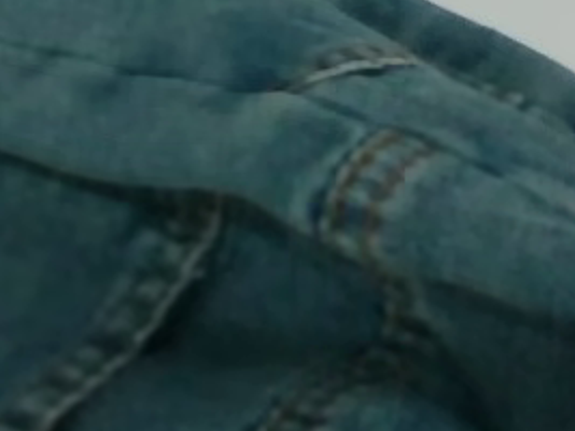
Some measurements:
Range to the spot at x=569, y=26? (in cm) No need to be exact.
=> 28 centimetres
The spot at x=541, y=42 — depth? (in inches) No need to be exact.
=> 11 inches
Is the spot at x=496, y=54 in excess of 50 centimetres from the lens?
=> no
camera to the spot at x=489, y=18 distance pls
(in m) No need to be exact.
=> 0.28 metres
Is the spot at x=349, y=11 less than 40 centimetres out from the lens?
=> yes
